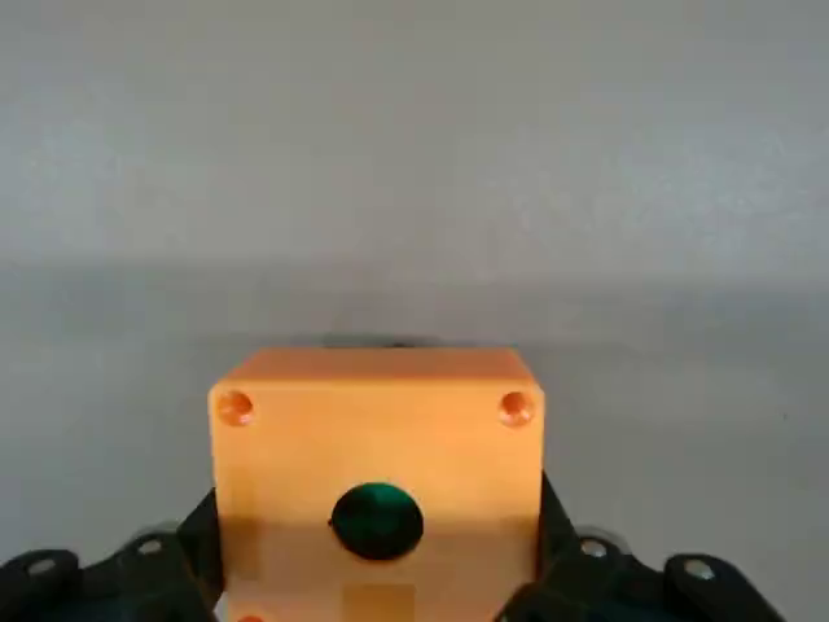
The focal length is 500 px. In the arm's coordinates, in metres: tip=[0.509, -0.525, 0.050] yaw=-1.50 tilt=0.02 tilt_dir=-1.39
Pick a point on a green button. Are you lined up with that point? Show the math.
Green button: pixel (378, 520)
Where the gripper would land: (390, 481)
Gap right in the picture ≈ -0.002 m
Gap up in the picture ≈ 0.006 m, after correcting for the viewing angle (in raw pixels, the point is below the landing spot)
Picture right, in the arm's axes = (cos(yaw), sin(yaw)) = (cos(-1.50), sin(-1.50)) = (0.071, -0.997)
Picture up, in the arm's axes = (-sin(yaw), cos(yaw)) = (0.997, 0.071)
Move = gap right × picture right + gap up × picture up = -0.002 × (0.071, -0.997) + 0.006 × (0.997, 0.071) = (0.006, 0.002) m
Target = tip + move = (0.509, -0.525) + (0.006, 0.002) = (0.515, -0.523) m
Distance to move = √(0.006² + 0.002²) = 0.006 m
Lined up (within 0.02 m)? 0.006 < 0.02, so yes
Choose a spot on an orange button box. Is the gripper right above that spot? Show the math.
Orange button box: pixel (376, 454)
Where the gripper would land: (390, 481)
Gap right in the picture ≈ -0.001 m
Gap up in the picture ≈ 0.023 m
Picture right, in the arm's axes = (cos(yaw), sin(yaw)) = (cos(-1.50), sin(-1.50)) = (0.071, -0.997)
Picture up, in the arm's axes = (-sin(yaw), cos(yaw)) = (0.997, 0.071)
Move = gap right × picture right + gap up × picture up = -0.001 × (0.071, -0.997) + 0.023 × (0.997, 0.071) = (0.023, 0.003) m
Target = tip + move = (0.509, -0.525) + (0.023, 0.003) = (0.532, -0.522) m
Distance to move = √(0.023² + 0.003²) = 0.023 m
Lined up (within 0.02 m)? 0.023 ≥ 0.02, so no
